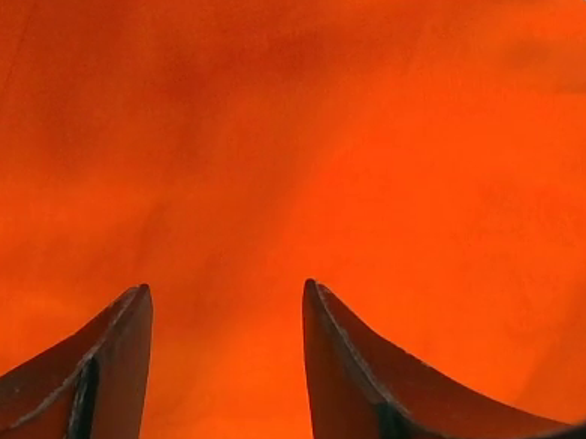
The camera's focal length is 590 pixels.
[request] Is the camera more than 520 millimetres away from the spot at (x=538, y=24)?
[reply] nope
[request] the camera and the spot at (x=131, y=278) more than 440 millimetres apart?
[reply] nope
[request] what is distance of the spot at (x=323, y=108) to the camera
Say it as you would aloud.
[reply] one hundred ninety-seven millimetres
[request] Calculate the distance from the spot at (x=355, y=115) to the spot at (x=538, y=24). Say it as you would aloud.
[reply] seventy-nine millimetres
[request] what is distance of the spot at (x=355, y=115) to the camera
Say it as you would aloud.
[reply] two hundred four millimetres
